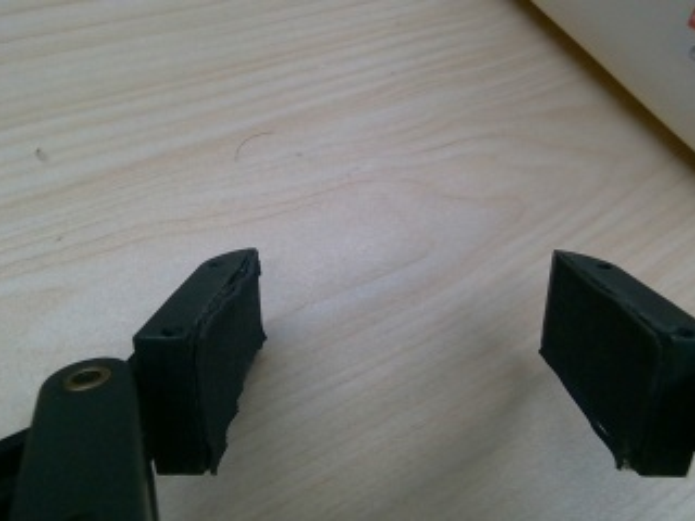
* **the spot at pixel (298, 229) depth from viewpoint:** 0.124m
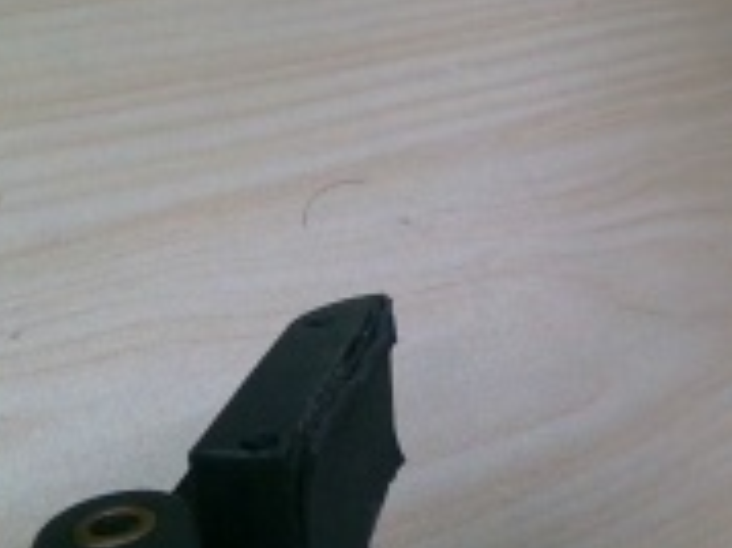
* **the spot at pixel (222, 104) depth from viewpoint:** 0.178m
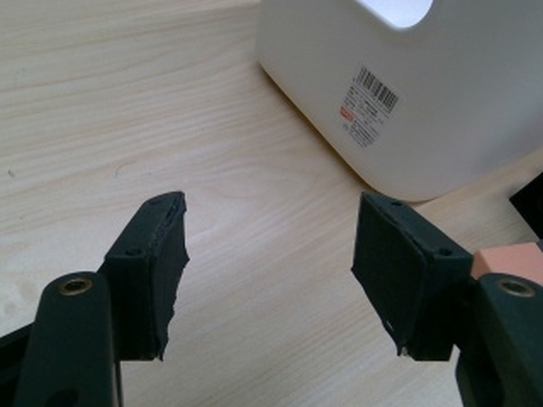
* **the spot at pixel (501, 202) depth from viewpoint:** 0.236m
